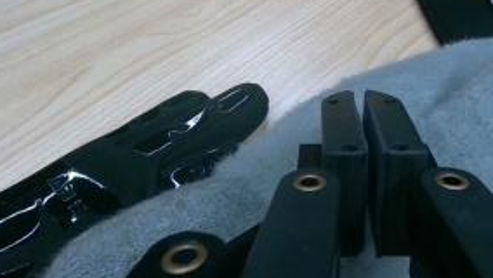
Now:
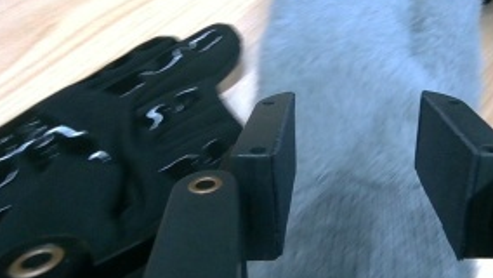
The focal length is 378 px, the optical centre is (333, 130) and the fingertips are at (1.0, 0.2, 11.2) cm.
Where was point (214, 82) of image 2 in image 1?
[237, 143]
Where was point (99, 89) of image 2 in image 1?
[127, 145]
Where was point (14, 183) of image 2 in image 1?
[35, 239]
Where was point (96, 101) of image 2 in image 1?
[123, 158]
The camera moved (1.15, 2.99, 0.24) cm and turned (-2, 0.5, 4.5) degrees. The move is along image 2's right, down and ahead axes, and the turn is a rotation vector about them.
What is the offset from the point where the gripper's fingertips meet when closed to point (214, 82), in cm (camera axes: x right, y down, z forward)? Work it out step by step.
Match in image 1: (237, 143)
Lens distortion: small
With the camera's turn undone = (237, 143) rotated by (2, -0.5, -4.5) degrees = (234, 137)
Shift in y = 137 - 82 = 55 px
Pixels from centre = 137 - 130 = 7 px
Depth = (focal length * move down - pixels from centre * move ahead) / shift = (378 * 2.99 - 7 * 0.24) / 55 = (1130.22 - 1.68) / 55 = 1128.54 / 55 = 20.5 cm
Right of the camera = (x - centre x) * depth / focal length = (214 - 333) * 20.5 / 378 = -6.5 cm
Down from the camera = (y - centre y) * depth / focal length = (82 - 130) * 20.5 / 378 = -2.6 cm
Offset = (right, down, depth) - fingertips = (-6.5, -2.6, 20.5) - (1.0, 0.2, 11.2) = (-7.5, -2.8, 9.3) cm
Between the fingers? no
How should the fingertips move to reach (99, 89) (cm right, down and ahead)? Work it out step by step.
Match in image 1: (127, 145)
Lens distortion: small
With the camera's turn undone = (127, 145) rotated by (2, -0.5, -4.5) degrees = (124, 148)
Shift in y = 148 - 89 = 59 px
Pixels from centre = 148 - 130 = 18 px
Depth = (focal length * move down - pixels from centre * move ahead) / shift = (378 * 2.99 - 18 * 0.24) / 59 = (1130.22 - 4.32) / 59 = 1125.9 / 59 = 19.1 cm
Right of the camera = (x - centre x) * depth / focal length = (99 - 333) * 19.1 / 378 = -11.8 cm
Down from the camera = (y - centre y) * depth / focal length = (89 - 130) * 19.1 / 378 = -2.1 cm
Offset = (right, down, depth) - fingertips = (-11.8, -2.1, 19.1) - (1.0, 0.2, 11.2) = (-12.8, -2.3, 7.9) cm
Between the fingers? no
